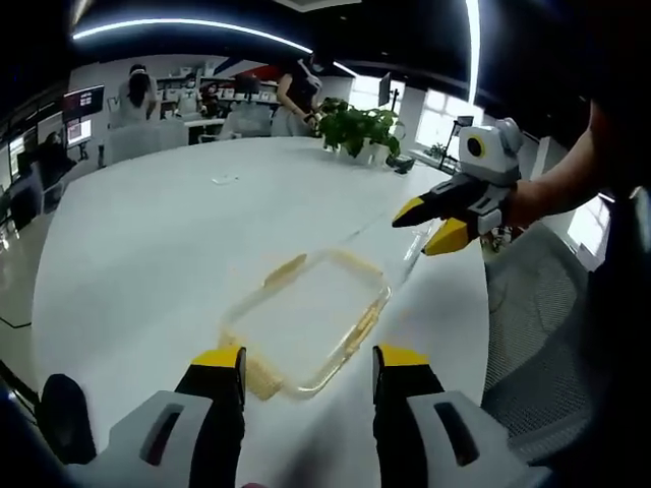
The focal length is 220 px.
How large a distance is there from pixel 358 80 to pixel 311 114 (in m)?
5.22

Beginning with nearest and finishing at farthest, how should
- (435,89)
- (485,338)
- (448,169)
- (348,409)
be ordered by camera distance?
(348,409)
(485,338)
(448,169)
(435,89)

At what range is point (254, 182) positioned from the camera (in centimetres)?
48.4

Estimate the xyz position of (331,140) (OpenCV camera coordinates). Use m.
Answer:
(0.047, -0.460, 0.861)

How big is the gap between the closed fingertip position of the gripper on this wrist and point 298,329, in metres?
0.07

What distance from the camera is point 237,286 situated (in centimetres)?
22.0

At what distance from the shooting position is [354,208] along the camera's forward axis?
450mm

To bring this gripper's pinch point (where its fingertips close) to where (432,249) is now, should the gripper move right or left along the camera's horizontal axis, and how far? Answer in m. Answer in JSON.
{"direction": "right", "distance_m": 0.106}

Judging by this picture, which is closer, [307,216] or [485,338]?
[485,338]

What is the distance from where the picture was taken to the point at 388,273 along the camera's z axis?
0.29 metres

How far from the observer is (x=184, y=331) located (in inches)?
6.20

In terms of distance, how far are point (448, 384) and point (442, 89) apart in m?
6.41

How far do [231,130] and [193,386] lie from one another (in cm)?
283.6

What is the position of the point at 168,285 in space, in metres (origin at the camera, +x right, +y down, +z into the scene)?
(-0.169, 0.043, 0.195)

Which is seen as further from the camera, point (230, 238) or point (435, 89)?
point (435, 89)

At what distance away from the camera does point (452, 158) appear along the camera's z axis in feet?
8.87

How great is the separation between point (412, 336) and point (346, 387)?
97mm

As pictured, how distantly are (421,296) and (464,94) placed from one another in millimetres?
6314

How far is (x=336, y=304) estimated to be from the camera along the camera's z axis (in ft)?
0.74

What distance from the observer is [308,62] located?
1.20m

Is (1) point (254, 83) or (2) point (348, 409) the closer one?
(2) point (348, 409)

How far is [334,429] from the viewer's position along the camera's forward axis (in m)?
0.12

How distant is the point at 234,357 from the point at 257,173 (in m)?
0.54

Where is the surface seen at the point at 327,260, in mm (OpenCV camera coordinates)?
(9, 19, 286)

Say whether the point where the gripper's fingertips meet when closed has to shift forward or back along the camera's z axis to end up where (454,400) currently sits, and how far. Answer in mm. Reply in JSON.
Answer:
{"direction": "back", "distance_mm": 75}

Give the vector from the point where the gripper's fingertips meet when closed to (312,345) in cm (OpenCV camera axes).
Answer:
(-0.4, 3.8, 5.5)

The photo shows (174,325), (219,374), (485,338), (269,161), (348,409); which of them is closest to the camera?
(219,374)
